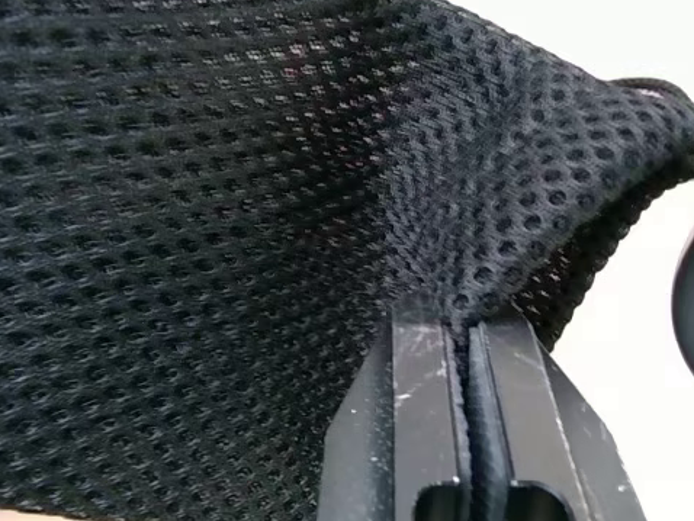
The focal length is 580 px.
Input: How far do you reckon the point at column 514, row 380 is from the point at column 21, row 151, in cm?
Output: Around 7.4 centimeters.
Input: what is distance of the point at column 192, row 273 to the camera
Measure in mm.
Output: Around 99 millimeters.
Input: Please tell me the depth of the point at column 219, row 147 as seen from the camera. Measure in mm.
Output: Around 97 millimeters.
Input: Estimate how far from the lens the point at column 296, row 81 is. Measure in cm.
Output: Around 10.2 centimeters.
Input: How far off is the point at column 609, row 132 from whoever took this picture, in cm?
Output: Around 7.3 centimeters.
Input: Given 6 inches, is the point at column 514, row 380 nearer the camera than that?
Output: Yes.
